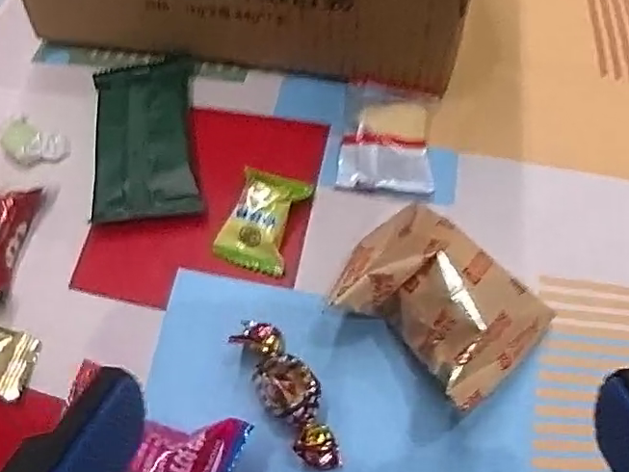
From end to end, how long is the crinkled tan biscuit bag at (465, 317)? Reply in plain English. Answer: Roughly 7.7 centimetres at its longest.
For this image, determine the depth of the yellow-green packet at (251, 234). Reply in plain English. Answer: 24.2 centimetres, roughly.
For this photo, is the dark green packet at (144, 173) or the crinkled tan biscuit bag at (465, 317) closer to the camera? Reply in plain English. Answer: Going with the crinkled tan biscuit bag.
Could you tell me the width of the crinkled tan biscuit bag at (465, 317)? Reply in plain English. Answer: About 4.4 centimetres across.
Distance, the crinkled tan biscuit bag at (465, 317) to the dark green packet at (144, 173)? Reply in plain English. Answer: About 15.6 centimetres, straight-line.
